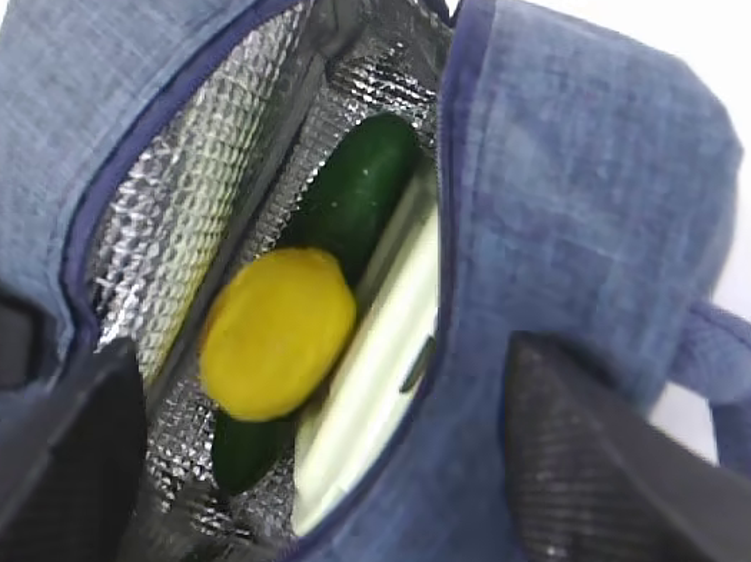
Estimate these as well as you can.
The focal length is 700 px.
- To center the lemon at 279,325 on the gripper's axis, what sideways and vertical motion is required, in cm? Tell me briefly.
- Move 1.1 cm left and 4.8 cm down.
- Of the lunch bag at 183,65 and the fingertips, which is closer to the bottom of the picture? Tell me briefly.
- The fingertips are nearer the bottom of the picture than the lunch bag at 183,65.
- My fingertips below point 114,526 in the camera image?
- No.
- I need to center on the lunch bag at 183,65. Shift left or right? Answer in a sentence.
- Horizontally, the lunch bag at 183,65 is offset from the gripper to the left.
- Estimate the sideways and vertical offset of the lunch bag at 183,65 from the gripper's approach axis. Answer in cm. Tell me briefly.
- Shift 2.3 cm left and 4.9 cm up.
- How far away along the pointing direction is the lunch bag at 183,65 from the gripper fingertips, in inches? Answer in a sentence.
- The forward offset of the lunch bag at 183,65 from the gripper's fingertips along the tool axis is 1.1 in.
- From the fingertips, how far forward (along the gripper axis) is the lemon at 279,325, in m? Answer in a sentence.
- The approach-axis offset between the TCP and the lemon at 279,325 is 0.096 m.
